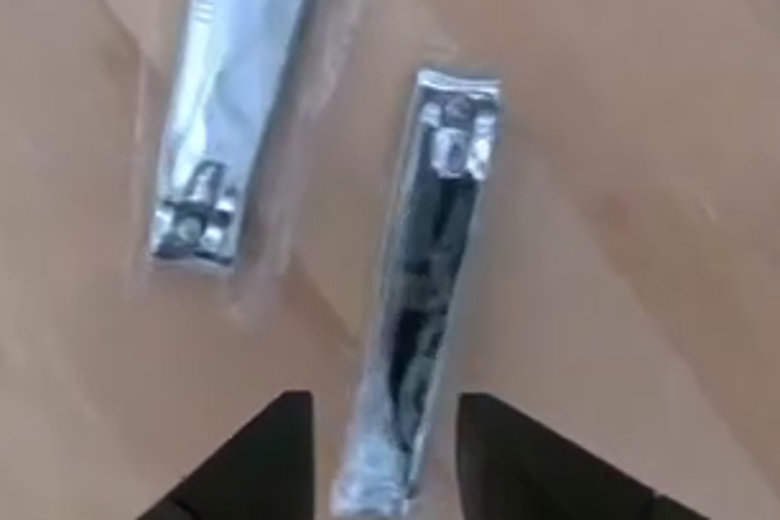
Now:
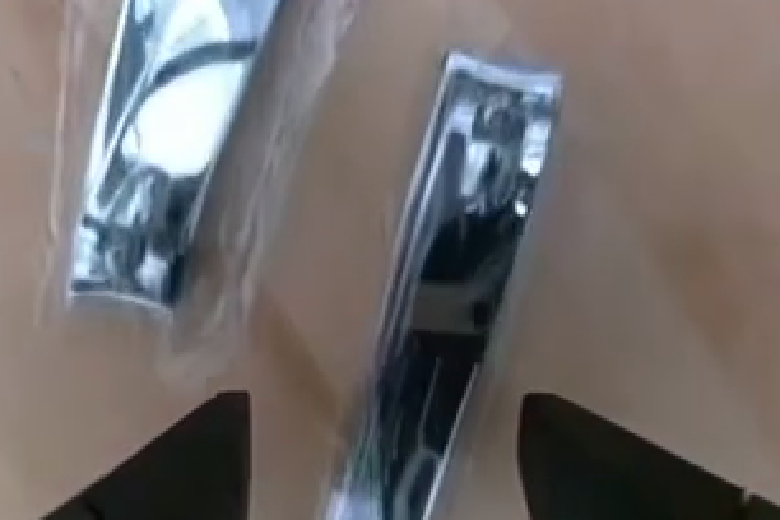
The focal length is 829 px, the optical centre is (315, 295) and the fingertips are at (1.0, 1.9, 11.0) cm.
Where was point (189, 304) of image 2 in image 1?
[241, 262]
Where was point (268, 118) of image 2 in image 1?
[292, 126]
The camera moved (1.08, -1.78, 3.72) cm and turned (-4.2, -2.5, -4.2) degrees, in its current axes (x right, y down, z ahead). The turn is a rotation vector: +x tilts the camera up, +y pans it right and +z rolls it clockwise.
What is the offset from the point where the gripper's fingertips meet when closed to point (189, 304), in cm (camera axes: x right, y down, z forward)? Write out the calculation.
In image 1: (241, 262)
Lens distortion: small
Without the rotation = (241, 262) rotated by (4.2, 2.5, 4.2) degrees = (282, 197)
Parallax in y = 197 - 304 = -107 px
Pixels from centre = 197 - 295 = -98 px
Depth = (focal length * move down - pixels from centre * move ahead) / parallax = (829 * (-1.78) - (-98) * 3.72) / (-107) = (-1475.62 - (-364.56)) / (-107) = -1111.06 / (-107) = 10.4 cm
Right of the camera = (x - centre x) * depth / focal length = (189 - 315) * 10.4 / 829 = -1.6 cm
Down from the camera = (y - centre y) * depth / focal length = (304 - 295) * 10.4 / 829 = 0.1 cm
Offset = (right, down, depth) - fingertips = (-1.6, 0.1, 10.4) - (1.0, 1.9, 11.0) = (-2.6, -1.8, -0.6) cm
Would the fingertips close on that exact spot? no
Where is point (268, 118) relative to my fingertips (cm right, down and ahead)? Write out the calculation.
In image 1: (292, 126)
Lens distortion: small
Without the rotation = (292, 126) rotated by (4.2, 2.5, 4.2) degrees = (343, 62)
Parallax in x = 343 - 268 = 75 px
Pixels from centre = 343 - 315 = 28 px
Depth = (focal length * move right - pixels from centre * move ahead) / parallax = (829 * 1.08 - 28 * 3.72) / 75 = (895.32 - 104.16) / 75 = 791.16 / 75 = 10.5 cm
Right of the camera = (x - centre x) * depth / focal length = (268 - 315) * 10.5 / 829 = -0.6 cm
Down from the camera = (y - centre y) * depth / focal length = (118 - 295) * 10.5 / 829 = -2.2 cm
Offset = (right, down, depth) - fingertips = (-0.6, -2.2, 10.5) - (1.0, 1.9, 11.0) = (-1.6, -4.1, -0.5) cm
Would the fingertips close on that exact spot? no
